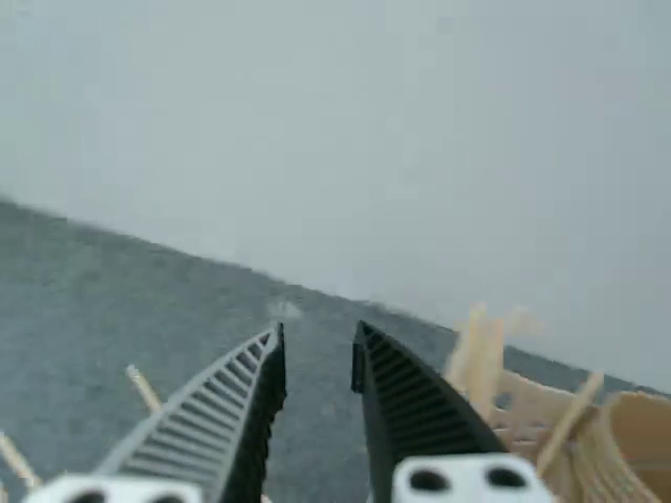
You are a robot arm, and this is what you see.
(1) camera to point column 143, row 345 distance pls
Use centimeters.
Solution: Measured from the camera, point column 143, row 345 is 44.2 cm away.
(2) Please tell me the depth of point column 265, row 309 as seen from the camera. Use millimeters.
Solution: The camera is separated from point column 265, row 309 by 516 mm.
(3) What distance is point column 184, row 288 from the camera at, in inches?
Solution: The distance from the camera to point column 184, row 288 is 20.4 in.
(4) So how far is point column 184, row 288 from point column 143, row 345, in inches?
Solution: The straight-line distance between point column 184, row 288 and point column 143, row 345 is 3.6 in.
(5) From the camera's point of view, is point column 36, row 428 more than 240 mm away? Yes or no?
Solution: Yes.
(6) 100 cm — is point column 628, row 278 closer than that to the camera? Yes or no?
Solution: Yes.
